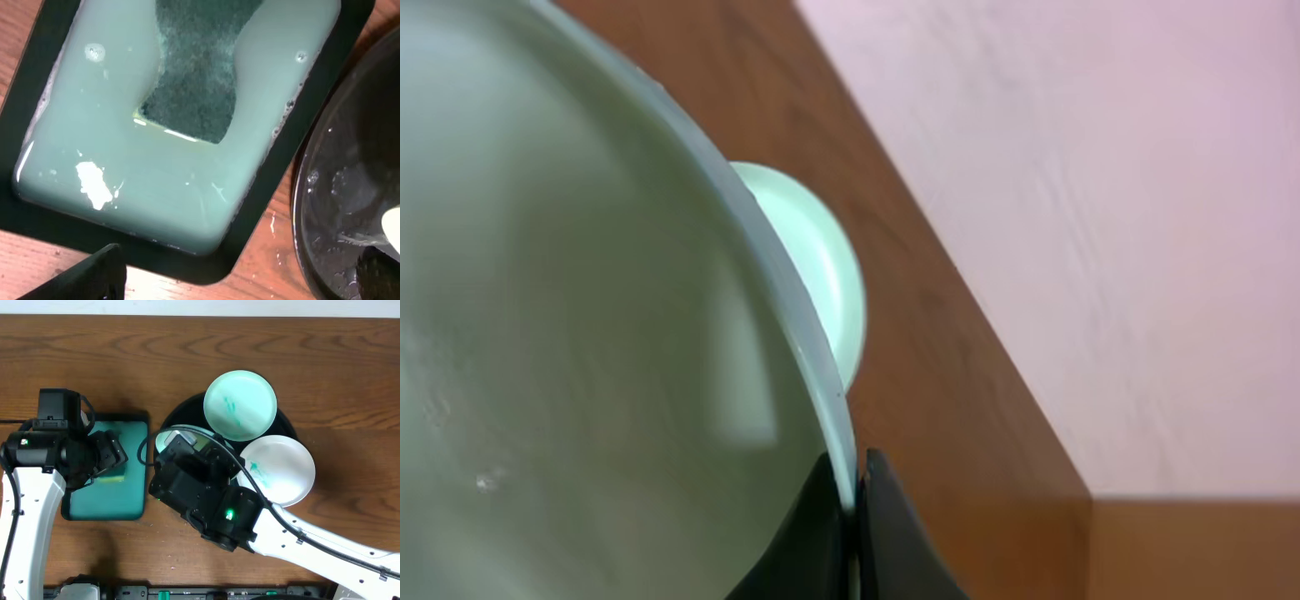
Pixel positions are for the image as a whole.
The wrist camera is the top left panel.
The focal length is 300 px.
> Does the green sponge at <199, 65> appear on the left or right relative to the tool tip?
Left.
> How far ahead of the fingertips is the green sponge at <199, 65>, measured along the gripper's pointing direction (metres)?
Around 0.163 metres.
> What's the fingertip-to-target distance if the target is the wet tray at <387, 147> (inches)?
Around 9.5 inches.
